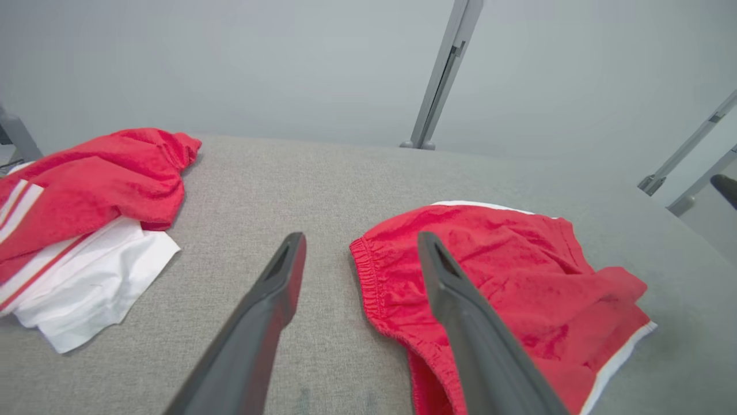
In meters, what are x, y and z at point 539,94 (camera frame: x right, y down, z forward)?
(0.480, -0.293, 0.784)

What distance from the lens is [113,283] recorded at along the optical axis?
20.8 cm

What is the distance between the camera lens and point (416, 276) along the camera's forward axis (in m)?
0.260

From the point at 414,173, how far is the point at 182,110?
1.862 ft

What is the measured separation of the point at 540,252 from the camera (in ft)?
1.010

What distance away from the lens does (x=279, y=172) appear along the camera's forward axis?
381 mm

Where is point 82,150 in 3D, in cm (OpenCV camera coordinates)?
(-29.7, -5.0, 28.3)

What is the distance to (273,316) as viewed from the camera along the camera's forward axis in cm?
7.5

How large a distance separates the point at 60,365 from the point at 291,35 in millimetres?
613

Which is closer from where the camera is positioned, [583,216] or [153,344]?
[153,344]

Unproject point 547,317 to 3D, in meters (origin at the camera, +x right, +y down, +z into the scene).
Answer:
(0.152, 0.100, 0.236)

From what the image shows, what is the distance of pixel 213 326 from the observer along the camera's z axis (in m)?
0.218

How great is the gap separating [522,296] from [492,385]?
235mm

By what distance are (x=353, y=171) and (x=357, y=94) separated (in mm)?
360

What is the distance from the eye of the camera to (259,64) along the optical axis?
61.3 centimetres

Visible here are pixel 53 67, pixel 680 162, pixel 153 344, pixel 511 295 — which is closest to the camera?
pixel 153 344

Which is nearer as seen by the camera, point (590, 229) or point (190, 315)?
point (190, 315)

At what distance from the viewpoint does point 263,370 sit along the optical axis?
67 millimetres

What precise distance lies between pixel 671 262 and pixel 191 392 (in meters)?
0.586

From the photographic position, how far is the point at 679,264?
0.393 meters

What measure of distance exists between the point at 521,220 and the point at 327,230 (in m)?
0.238

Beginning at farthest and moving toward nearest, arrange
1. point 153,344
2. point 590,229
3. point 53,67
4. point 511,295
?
1. point 53,67
2. point 590,229
3. point 511,295
4. point 153,344
